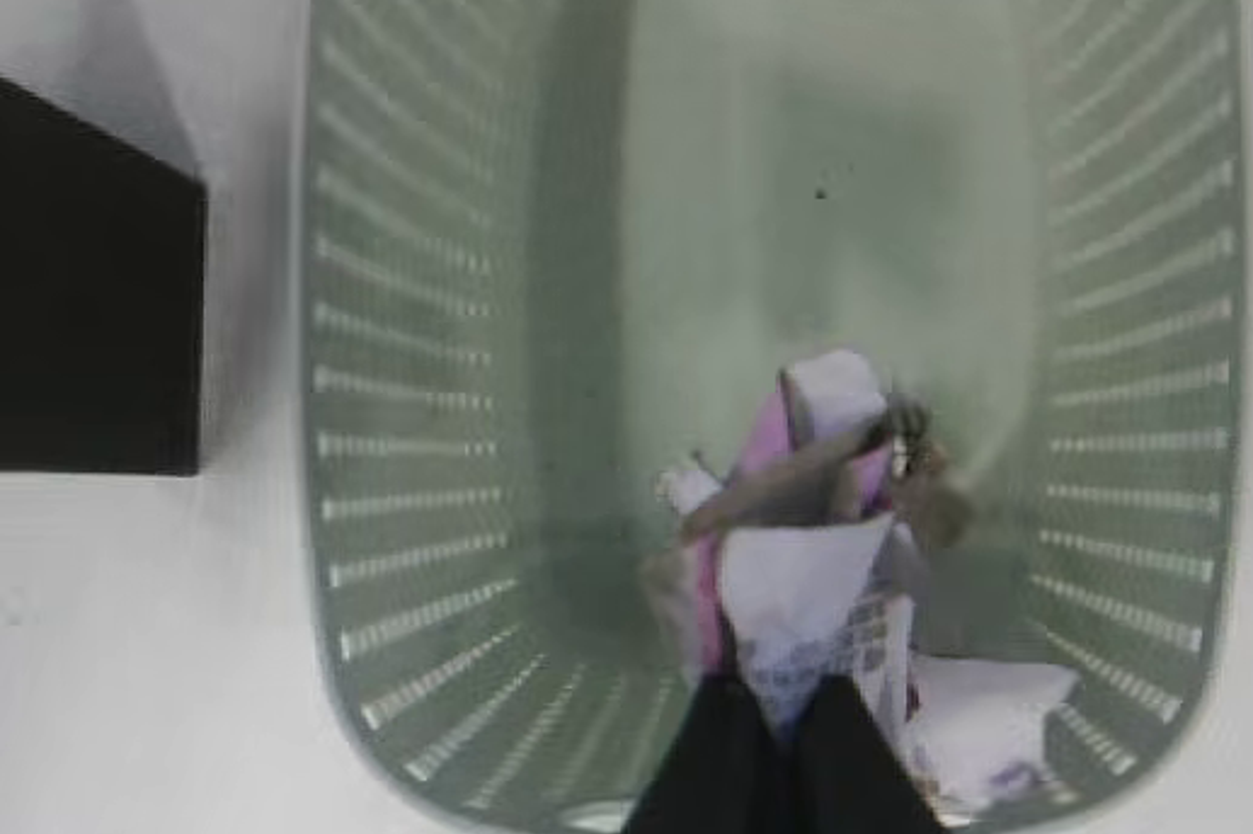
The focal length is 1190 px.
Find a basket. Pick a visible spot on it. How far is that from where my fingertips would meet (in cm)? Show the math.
Where the fingertips would meet: at (769, 712), depth ≈ 12.1 cm
Basket: at (386, 512), depth ≈ 22.2 cm
Ahead = object depth − fingertip depth = 22.2 − 12.1 = 10.1 cm
Right of the fingertips ≈ -7.2 cm
Down from the fingertips ≈ -1.6 cm
Total distance = √(ahead² + right² + down²) = √(10.1² + (-7.2)² + (-1.6)²) = 12.5 cm
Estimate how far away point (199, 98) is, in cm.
29.0
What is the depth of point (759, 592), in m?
0.11
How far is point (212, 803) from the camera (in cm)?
28.4
